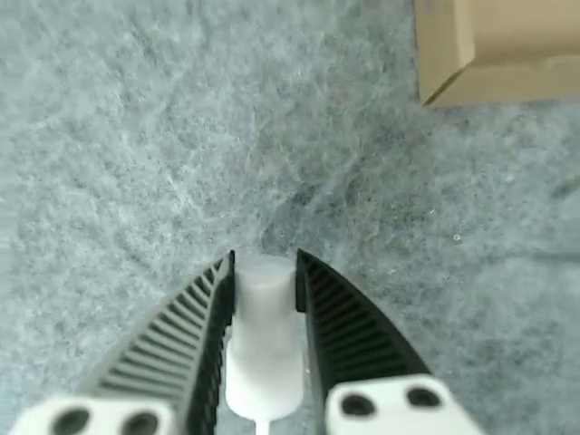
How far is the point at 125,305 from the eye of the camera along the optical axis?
0.190 metres

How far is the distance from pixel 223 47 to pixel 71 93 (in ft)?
0.243

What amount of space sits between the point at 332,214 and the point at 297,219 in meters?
0.015

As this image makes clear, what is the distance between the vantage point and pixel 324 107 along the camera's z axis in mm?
180

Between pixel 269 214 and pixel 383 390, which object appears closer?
pixel 383 390

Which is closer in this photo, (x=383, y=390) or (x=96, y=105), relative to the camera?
(x=383, y=390)

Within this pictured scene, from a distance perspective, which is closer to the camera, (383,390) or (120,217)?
(383,390)

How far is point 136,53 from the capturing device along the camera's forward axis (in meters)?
0.186

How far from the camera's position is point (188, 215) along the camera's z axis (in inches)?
7.34

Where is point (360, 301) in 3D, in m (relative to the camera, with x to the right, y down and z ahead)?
(0.019, 0.021, 0.108)

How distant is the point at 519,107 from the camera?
17.3 cm

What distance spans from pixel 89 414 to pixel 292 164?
130 millimetres

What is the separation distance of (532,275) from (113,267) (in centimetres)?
18.6

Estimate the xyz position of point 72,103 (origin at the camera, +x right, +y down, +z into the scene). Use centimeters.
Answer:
(-10.0, -5.4, 19.0)

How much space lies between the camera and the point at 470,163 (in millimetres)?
175

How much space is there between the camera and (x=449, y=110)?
0.175 meters

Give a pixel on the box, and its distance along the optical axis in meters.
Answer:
[494, 46], 0.179 meters

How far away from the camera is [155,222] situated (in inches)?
7.40
